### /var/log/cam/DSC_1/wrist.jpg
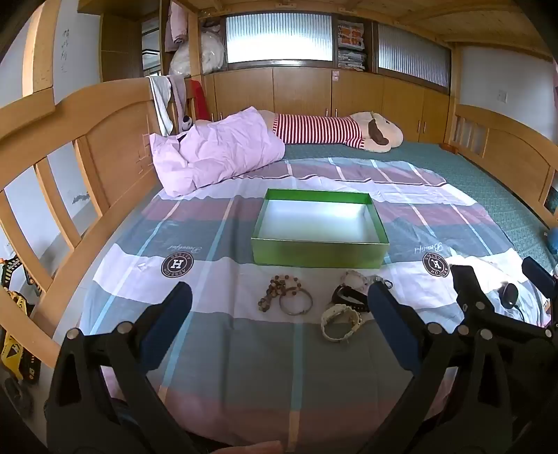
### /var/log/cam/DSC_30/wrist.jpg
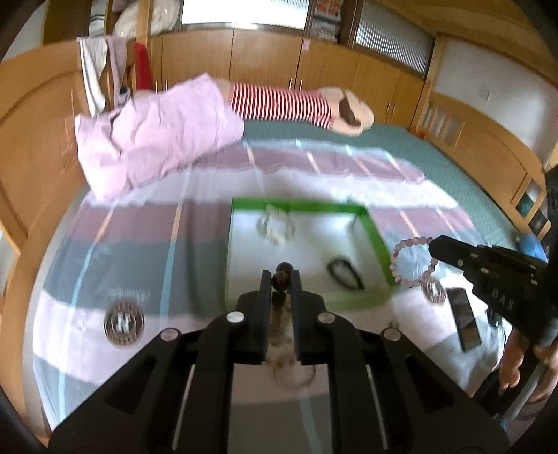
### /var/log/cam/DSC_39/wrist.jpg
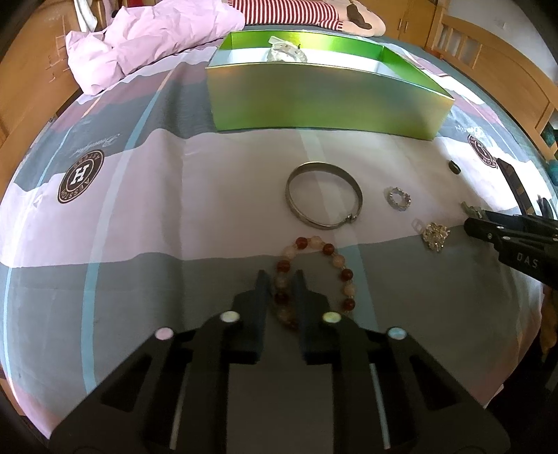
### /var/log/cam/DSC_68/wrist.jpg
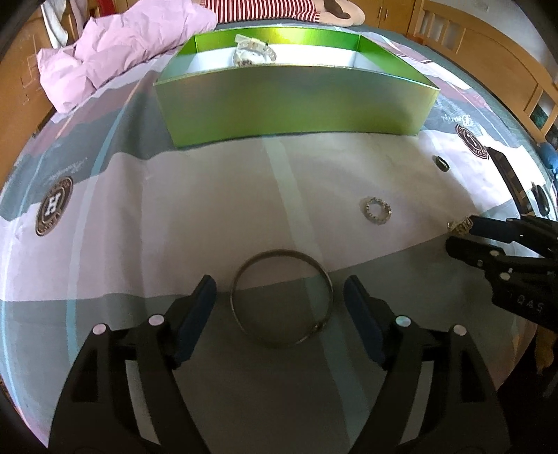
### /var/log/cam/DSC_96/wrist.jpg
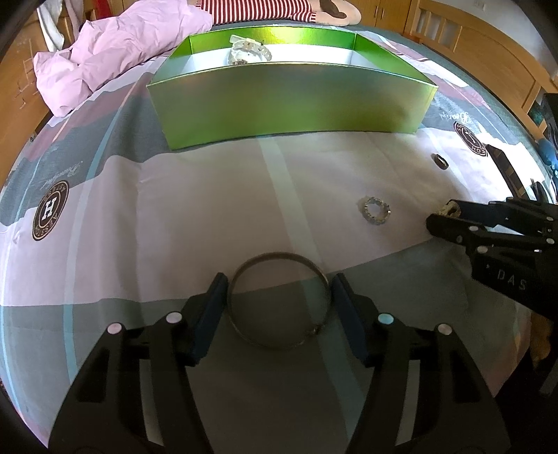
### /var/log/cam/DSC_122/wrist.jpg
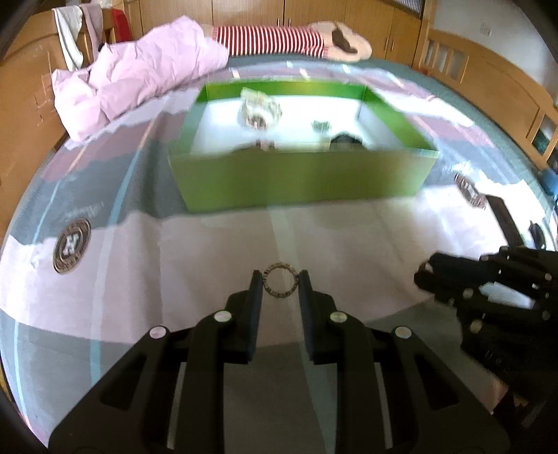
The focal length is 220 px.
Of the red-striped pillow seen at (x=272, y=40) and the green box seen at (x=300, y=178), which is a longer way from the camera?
the red-striped pillow

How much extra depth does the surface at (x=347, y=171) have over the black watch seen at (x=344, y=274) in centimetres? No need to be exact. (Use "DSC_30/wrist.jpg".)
approximately 30 cm

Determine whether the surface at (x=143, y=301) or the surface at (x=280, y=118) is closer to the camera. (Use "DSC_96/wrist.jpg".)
the surface at (x=143, y=301)

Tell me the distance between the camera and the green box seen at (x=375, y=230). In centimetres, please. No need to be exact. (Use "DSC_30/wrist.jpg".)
approximately 39 cm

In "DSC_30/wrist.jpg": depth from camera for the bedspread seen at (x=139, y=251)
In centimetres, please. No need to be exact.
approximately 36 cm

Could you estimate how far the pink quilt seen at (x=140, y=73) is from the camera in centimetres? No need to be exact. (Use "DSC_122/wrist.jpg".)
approximately 36 cm

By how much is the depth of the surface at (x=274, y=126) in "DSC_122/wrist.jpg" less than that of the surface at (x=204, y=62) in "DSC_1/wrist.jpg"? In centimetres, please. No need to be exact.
71 cm

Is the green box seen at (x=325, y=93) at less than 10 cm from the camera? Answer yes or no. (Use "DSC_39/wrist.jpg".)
no

